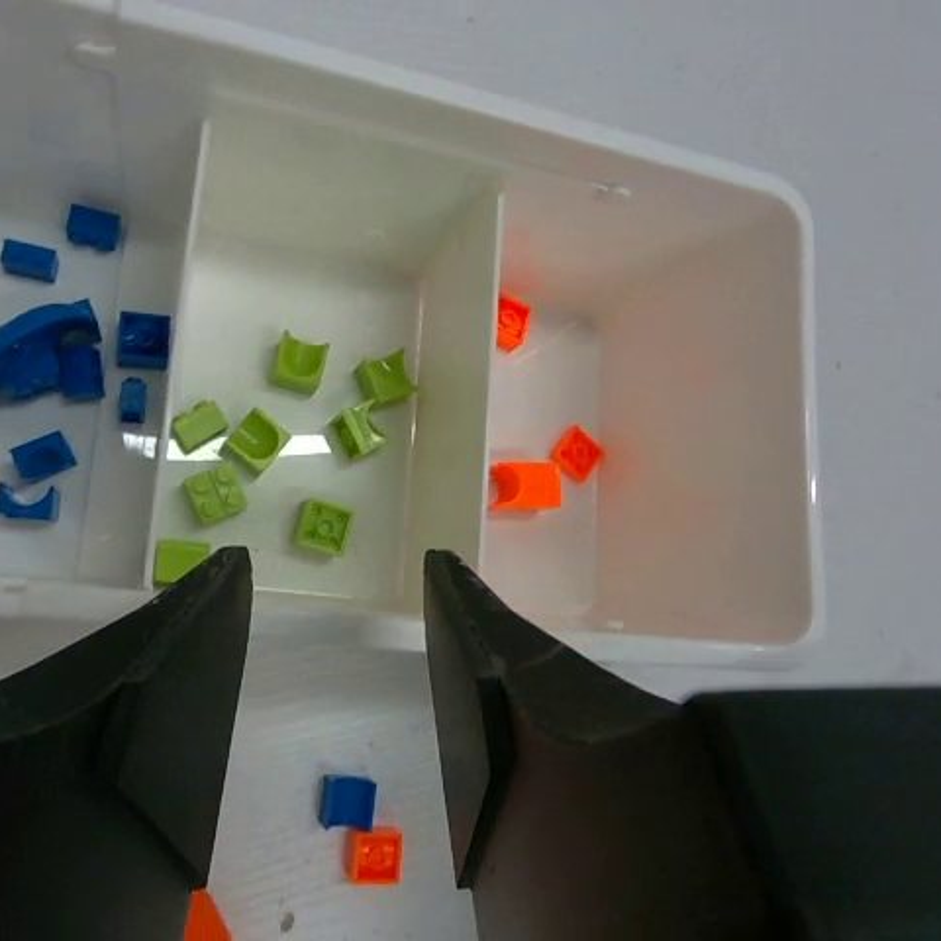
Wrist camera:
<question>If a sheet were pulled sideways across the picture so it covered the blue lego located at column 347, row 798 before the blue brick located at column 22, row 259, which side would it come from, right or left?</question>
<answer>right</answer>
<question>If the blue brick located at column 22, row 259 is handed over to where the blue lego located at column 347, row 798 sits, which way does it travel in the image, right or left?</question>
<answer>right</answer>
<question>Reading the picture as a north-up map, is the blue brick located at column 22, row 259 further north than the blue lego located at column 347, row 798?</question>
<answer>yes</answer>
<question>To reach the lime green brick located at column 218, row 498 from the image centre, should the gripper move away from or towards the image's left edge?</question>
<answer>towards</answer>
